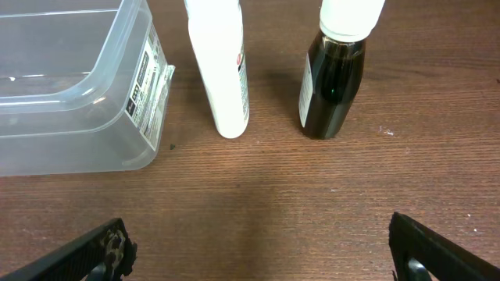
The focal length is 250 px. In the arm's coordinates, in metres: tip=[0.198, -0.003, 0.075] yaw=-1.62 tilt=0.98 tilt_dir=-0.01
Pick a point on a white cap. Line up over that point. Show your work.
White cap: at (349, 16)
Spot straight below the gripper: (254, 259)
Error right in the image: about 0.051 m
Error up in the image: about 0.100 m
Image right, in the arm's axes = (cos(yaw), sin(yaw)) = (cos(-1.62), sin(-1.62)) = (-0.049, -0.999)
Image up, in the arm's axes = (-sin(yaw), cos(yaw)) = (0.999, -0.049)
Move = error right * image right + error up * image up = 0.051 * (-0.049, -0.999) + 0.100 * (0.999, -0.049) = (0.097, -0.056) m
Target = tip + move = (0.198, -0.003) + (0.097, -0.056) = (0.295, -0.059) m
Distance to move = sqrt(0.097^2 + (-0.056)^2) = 0.112 m
Already lined up (within 0.02 m)? 0.112 >= 0.02, so no
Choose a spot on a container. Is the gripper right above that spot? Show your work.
Container: at (61, 62)
Spot straight below the gripper: (254, 259)
Error right in the image: about -0.194 m
Error up in the image: about 0.179 m
Image right, in the arm's axes = (cos(yaw), sin(yaw)) = (cos(-1.62), sin(-1.62)) = (-0.049, -0.999)
Image up, in the arm's axes = (-sin(yaw), cos(yaw)) = (0.999, -0.049)
Move = error right * image right + error up * image up = -0.194 * (-0.049, -0.999) + 0.179 * (0.999, -0.049) = (0.188, 0.185) m
Target = tip + move = (0.198, -0.003) + (0.188, 0.185) = (0.386, 0.182) m
Distance to move = sqrt(0.188^2 + 0.185^2) = 0.264 m
Lined up (within 0.02 m)? 0.264 >= 0.02, so no
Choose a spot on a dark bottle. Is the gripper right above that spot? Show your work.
Dark bottle: at (336, 54)
Spot straight below the gripper: (254, 259)
Error right in the image: about 0.050 m
Error up in the image: about 0.099 m
Image right, in the arm's axes = (cos(yaw), sin(yaw)) = (cos(-1.62), sin(-1.62)) = (-0.049, -0.999)
Image up, in the arm's axes = (-sin(yaw), cos(yaw)) = (0.999, -0.049)
Move = error right * image right + error up * image up = 0.050 * (-0.049, -0.999) + 0.099 * (0.999, -0.049) = (0.096, -0.055) m
Target = tip + move = (0.198, -0.003) + (0.096, -0.055) = (0.294, -0.058) m
Distance to move = sqrt(0.096^2 + (-0.055)^2) = 0.111 m
Lined up (within 0.02 m)? 0.111 >= 0.02, so no
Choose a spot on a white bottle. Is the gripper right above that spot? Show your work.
White bottle: at (216, 20)
Spot straight below the gripper: (254, 259)
Error right in the image: about -0.016 m
Error up in the image: about 0.098 m
Image right, in the arm's axes = (cos(yaw), sin(yaw)) = (cos(-1.62), sin(-1.62)) = (-0.049, -0.999)
Image up, in the arm's axes = (-sin(yaw), cos(yaw)) = (0.999, -0.049)
Move = error right * image right + error up * image up = -0.016 * (-0.049, -0.999) + 0.098 * (0.999, -0.049) = (0.099, 0.011) m
Target = tip + move = (0.198, -0.003) + (0.099, 0.011) = (0.297, 0.008) m
Distance to move = sqrt(0.099^2 + 0.011^2) = 0.100 m
Lined up (within 0.02 m)? 0.100 >= 0.02, so no
